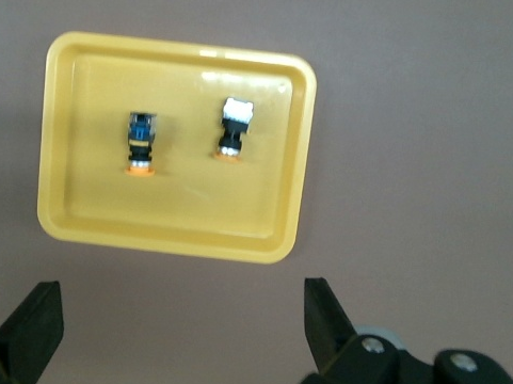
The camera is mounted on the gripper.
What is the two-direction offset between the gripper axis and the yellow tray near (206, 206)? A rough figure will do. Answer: Right 1 centimetre, down 8 centimetres.
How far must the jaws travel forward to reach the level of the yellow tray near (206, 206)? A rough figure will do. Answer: 38 centimetres.
